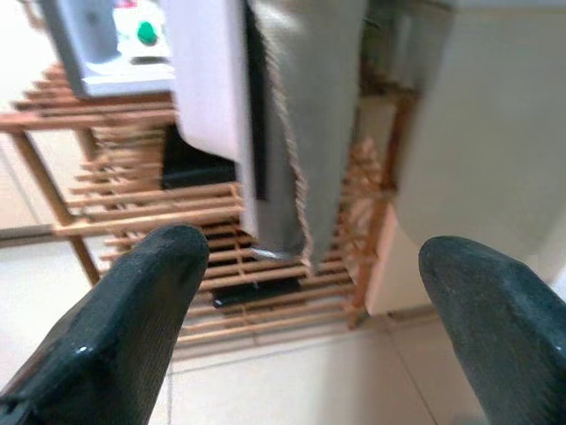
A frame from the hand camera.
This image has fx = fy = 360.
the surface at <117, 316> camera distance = 6.1 cm
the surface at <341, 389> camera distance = 81.9 cm
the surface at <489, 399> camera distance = 7.3 cm
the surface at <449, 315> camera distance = 8.7 cm
